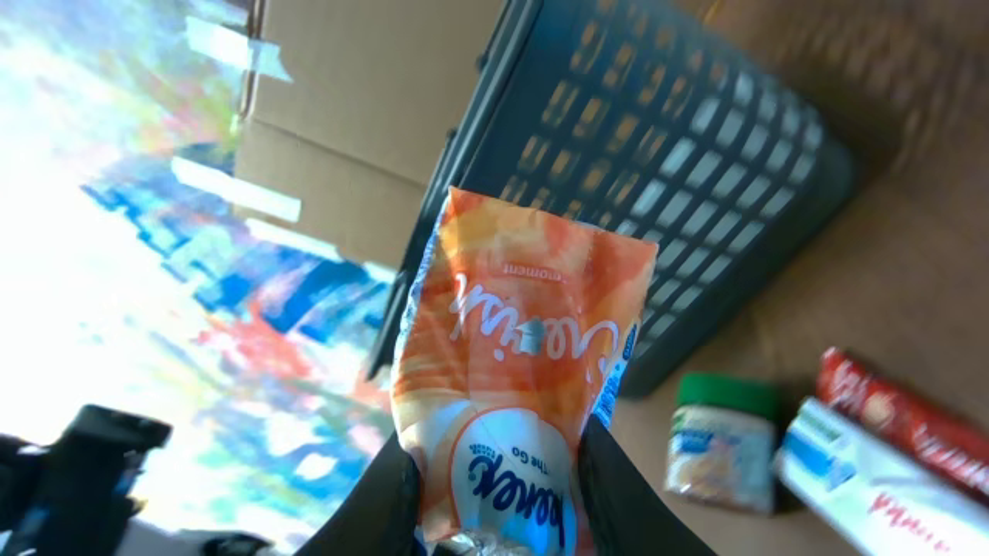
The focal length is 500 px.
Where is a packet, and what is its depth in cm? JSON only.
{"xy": [519, 322], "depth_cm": 9.2}
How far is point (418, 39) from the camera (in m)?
0.739
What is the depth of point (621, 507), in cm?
6.5
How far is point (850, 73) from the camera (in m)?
0.415
